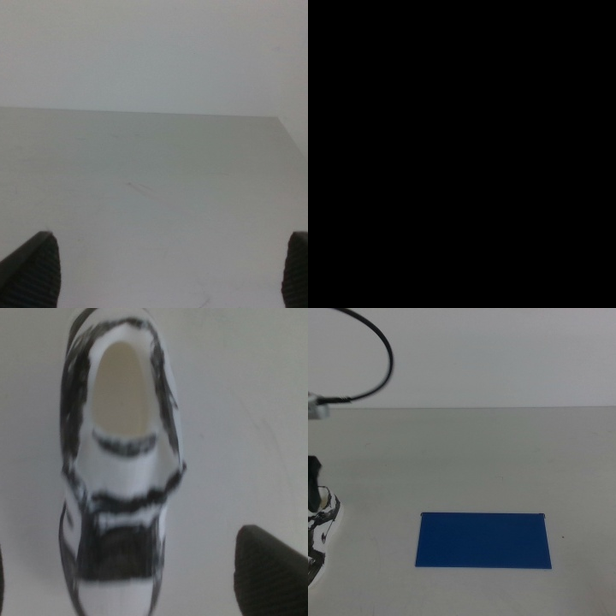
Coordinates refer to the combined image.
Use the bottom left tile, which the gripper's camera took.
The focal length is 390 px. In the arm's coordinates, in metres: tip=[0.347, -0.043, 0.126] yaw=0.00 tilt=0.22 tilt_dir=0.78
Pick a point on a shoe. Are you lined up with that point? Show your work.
Shoe: pixel (118, 479)
Going straight down, the gripper lands at: (101, 513)
Error right in the picture: about 0.007 m
Error up in the picture: about 0.015 m
Picture right, in the arm's axes = (cos(yaw), sin(yaw)) = (cos(0.00), sin(0.00)) = (1.000, 0.000)
Picture up, in the arm's axes = (-sin(yaw), cos(yaw)) = (0.000, 1.000)
Move = error right * picture right + error up * picture up = 0.007 * (1.000, 0.000) + 0.015 * (0.000, 1.000) = (0.007, 0.015) m
Goal = tip + move = (0.347, -0.043) + (0.007, 0.015) = (0.354, -0.028) m
Distance to move = sqrt(0.007^2 + 0.015^2) = 0.017 m
Lined up (within 0.02 m)? 0.017 < 0.02, so yes
